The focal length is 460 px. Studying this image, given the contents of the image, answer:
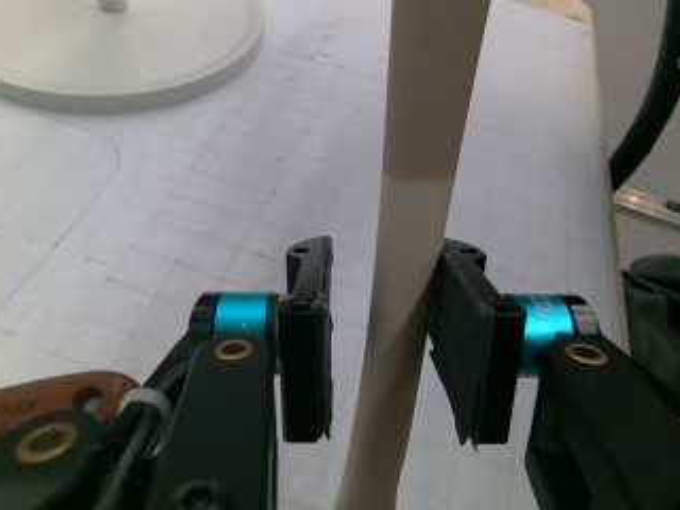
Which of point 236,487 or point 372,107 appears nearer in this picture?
point 236,487

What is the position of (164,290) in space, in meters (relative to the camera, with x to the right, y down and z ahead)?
(-0.080, 0.016, 0.210)

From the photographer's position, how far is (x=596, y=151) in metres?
0.32

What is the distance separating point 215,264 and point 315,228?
55 millimetres

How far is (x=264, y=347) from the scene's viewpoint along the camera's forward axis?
0.223ft

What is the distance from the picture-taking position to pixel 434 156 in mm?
84

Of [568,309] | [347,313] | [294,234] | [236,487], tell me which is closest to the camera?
[236,487]

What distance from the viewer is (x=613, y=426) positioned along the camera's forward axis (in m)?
0.06

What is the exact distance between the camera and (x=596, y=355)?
7.0 cm

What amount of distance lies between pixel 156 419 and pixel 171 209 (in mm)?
193

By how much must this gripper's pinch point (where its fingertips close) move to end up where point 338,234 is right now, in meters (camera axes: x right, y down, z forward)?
(-0.009, -0.018, 0.130)

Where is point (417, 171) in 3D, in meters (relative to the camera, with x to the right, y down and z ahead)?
(0.014, -0.016, 0.085)

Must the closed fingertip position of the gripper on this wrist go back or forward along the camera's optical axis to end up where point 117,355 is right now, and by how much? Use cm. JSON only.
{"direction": "forward", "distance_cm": 7.6}

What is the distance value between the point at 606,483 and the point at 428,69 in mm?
65

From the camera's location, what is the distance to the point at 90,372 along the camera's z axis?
171mm

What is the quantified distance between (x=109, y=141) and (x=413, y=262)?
23.2 centimetres

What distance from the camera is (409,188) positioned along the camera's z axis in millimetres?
87

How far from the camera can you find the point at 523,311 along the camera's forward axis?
2.93 inches

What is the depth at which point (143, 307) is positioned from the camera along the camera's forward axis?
0.669 ft

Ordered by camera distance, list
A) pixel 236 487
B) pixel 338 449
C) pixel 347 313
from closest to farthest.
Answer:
pixel 236 487 < pixel 338 449 < pixel 347 313

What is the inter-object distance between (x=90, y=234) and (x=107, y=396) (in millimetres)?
90

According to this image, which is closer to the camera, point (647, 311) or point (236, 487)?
point (236, 487)

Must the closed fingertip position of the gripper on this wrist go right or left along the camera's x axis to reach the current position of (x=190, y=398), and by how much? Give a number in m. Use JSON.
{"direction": "left", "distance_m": 0.027}

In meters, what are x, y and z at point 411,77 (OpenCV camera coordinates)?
(0.012, -0.031, 0.080)

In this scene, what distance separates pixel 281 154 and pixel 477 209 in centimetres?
11.9

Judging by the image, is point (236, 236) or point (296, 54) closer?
point (236, 236)

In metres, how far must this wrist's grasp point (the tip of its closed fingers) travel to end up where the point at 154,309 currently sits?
0.13
